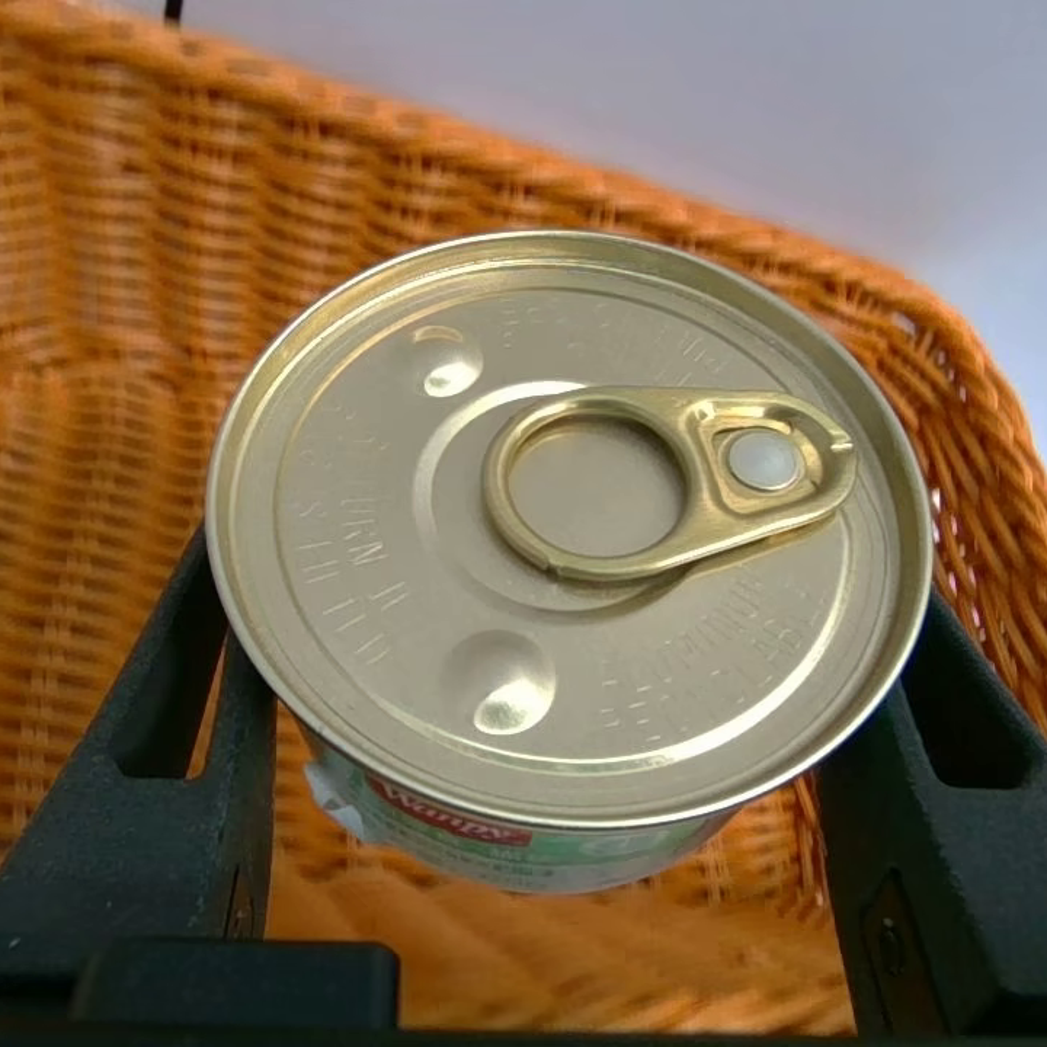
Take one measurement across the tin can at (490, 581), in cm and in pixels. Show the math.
Real size ~ 7.0 cm
Edges: (274, 689), (878, 390)
Apparent size = sqrt((878 - 274)**2 + (689 - 390)**2) = 674 px
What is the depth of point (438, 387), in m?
0.102
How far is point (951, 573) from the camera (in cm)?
24.2
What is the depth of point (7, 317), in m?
0.228
